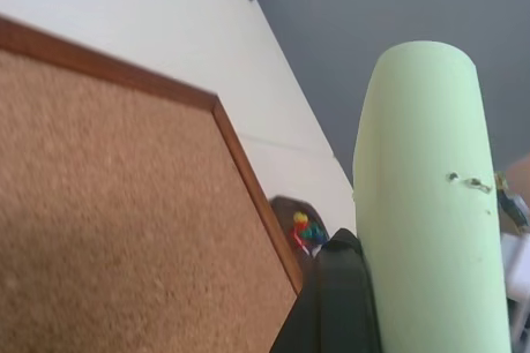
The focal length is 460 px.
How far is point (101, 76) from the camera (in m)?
0.231
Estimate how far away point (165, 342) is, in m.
0.183
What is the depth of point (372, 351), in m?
0.061
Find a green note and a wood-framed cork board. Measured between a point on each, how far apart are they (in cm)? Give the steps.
Green note: pixel (425, 183), depth ≈ 7.5 cm
Wood-framed cork board: pixel (127, 273), depth ≈ 18.3 cm
Offset across the image ≈ 10.0 cm
Depth offset = 18.3 - 7.5 = 10.8 cm
Straight-line distance = √(offset across the image² + depth offset²) = √(10.0² + 10.8²) = 14.7 cm
